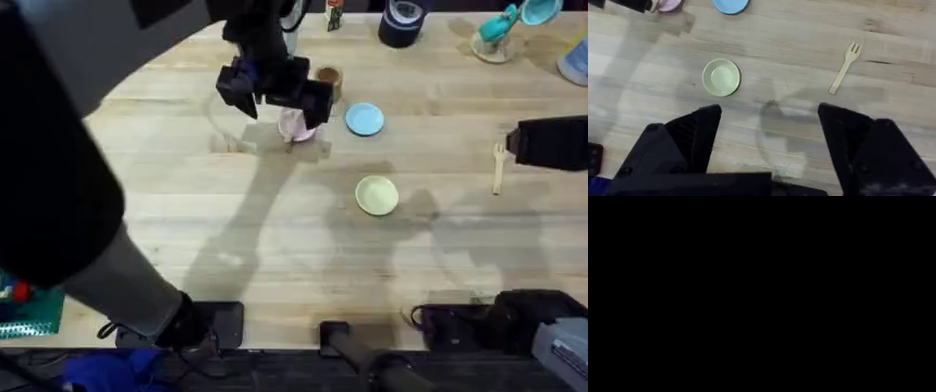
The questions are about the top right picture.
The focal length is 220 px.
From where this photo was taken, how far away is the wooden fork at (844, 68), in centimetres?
About 42.9cm
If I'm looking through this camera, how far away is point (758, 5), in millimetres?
About 449mm
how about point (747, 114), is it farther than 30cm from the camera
Yes
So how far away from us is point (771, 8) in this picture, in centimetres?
About 44.6cm
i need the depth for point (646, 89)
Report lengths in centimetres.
About 47.5cm
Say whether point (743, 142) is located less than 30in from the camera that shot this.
Yes
